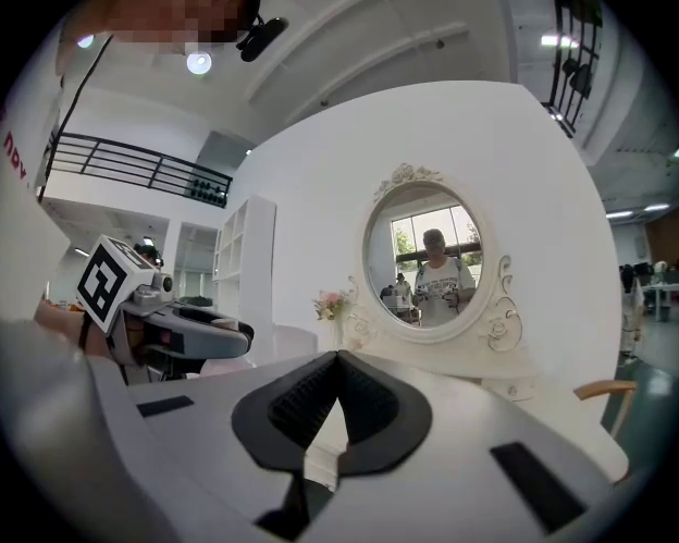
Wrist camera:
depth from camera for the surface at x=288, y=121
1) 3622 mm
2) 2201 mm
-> 1
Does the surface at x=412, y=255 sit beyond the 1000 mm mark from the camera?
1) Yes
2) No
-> 2
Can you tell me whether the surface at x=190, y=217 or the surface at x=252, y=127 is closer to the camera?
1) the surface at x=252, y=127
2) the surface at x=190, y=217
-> 2
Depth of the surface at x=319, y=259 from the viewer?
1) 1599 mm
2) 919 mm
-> 2
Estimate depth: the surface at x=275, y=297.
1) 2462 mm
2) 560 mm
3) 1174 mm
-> 3
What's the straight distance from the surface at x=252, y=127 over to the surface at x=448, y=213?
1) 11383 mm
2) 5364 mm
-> 2
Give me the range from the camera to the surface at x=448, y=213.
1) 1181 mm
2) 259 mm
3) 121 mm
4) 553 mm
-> 4
